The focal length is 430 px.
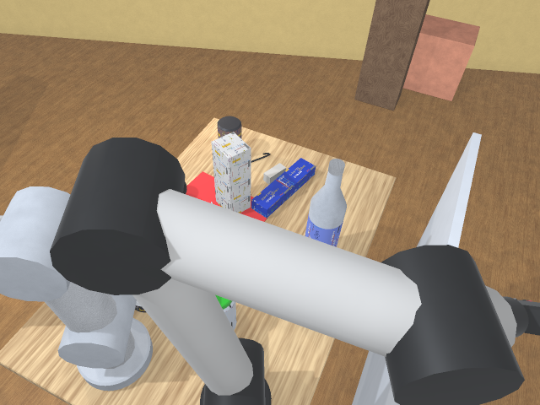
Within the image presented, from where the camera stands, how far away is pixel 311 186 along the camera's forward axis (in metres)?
1.200

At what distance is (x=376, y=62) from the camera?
2.732m

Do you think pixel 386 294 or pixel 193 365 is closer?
pixel 386 294

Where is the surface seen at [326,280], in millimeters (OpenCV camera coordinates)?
(46, 63, 349)

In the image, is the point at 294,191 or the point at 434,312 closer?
the point at 434,312

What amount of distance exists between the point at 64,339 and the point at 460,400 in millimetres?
602

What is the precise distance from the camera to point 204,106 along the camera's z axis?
9.392 feet

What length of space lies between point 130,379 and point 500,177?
7.850ft

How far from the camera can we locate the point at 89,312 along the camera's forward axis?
66.7cm

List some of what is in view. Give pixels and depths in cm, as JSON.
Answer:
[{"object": "bottle", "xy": [327, 207], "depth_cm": 87.2}, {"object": "box", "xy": [232, 172], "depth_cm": 99.5}, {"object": "block", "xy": [273, 173], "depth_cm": 118.7}]

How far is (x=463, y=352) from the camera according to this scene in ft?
1.026

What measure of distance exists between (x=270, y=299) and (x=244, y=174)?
0.691 m

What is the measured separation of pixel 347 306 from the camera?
0.346 metres

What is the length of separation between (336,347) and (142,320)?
3.587 ft

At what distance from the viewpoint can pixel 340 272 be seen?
35.2cm

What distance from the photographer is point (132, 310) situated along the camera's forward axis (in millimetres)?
779

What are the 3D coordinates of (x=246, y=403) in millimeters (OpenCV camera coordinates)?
(-35, 304, 654)

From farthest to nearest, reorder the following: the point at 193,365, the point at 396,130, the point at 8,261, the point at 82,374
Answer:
the point at 396,130, the point at 82,374, the point at 193,365, the point at 8,261
